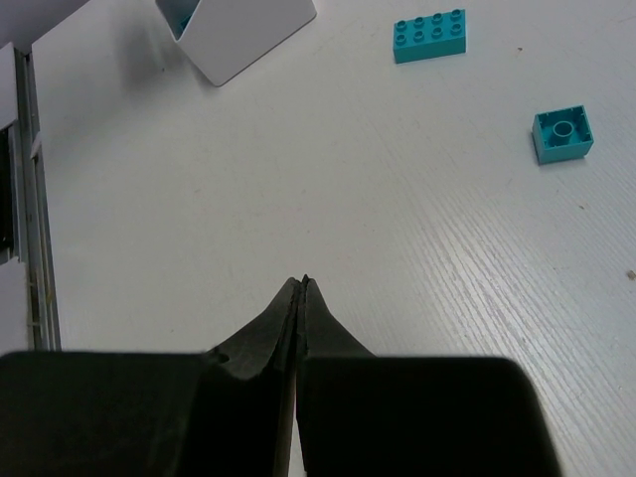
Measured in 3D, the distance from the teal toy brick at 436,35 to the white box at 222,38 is 21.6 centimeters.
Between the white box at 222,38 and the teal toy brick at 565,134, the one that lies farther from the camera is the white box.
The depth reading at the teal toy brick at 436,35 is 34.2 centimeters.
